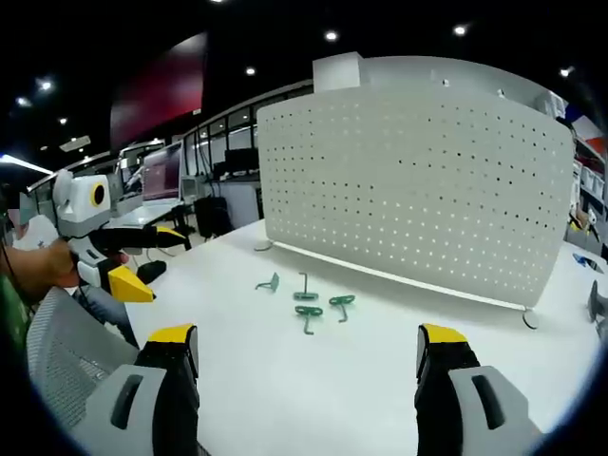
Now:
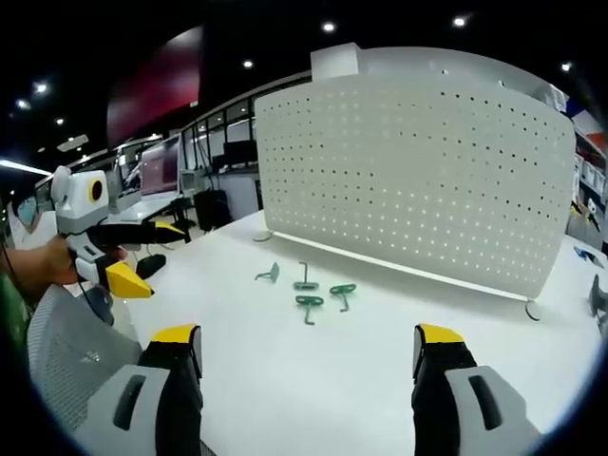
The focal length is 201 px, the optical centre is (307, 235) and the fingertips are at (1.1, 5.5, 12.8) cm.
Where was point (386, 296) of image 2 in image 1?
[384, 307]
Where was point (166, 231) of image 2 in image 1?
[167, 235]
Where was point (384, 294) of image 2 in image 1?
[382, 304]
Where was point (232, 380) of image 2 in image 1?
[231, 386]
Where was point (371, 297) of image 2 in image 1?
[370, 308]
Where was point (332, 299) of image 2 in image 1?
[331, 309]
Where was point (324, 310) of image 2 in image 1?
[323, 320]
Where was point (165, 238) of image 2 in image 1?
[167, 242]
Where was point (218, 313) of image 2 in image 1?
[217, 320]
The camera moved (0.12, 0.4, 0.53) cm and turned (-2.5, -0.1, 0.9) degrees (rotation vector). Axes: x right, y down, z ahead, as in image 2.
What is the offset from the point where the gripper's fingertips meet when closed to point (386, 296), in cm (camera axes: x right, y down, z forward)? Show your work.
In image 1: (384, 307)
Lens distortion: small
Without the rotation = (384, 307) rotated by (2.5, 0.1, -0.9) degrees = (384, 296)
Shift in x = 384 - 386 = -2 px, too small to triangulate
Depth by eye ~ 30.6 cm
Right of the camera ~ 13.2 cm
Down from the camera ~ 10.3 cm
Offset = (right, down, depth) - fingertips = (13.2, 10.3, 30.6) - (1.1, 5.5, 12.8) = (12.1, 4.8, 17.8) cm
Is that point where the fingertips would close? no
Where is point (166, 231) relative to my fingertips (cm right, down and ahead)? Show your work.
In image 1: (167, 235)
Lens distortion: too large to triangulate
Depth by eye ~ 23.1 cm
Right of the camera ~ -19.6 cm
Down from the camera ~ -0.5 cm
Offset = (right, down, depth) - fingertips = (-19.6, -0.5, 23.1) - (1.1, 5.5, 12.8) = (-20.7, -6.0, 10.3) cm
Is that point where the fingertips would close? no
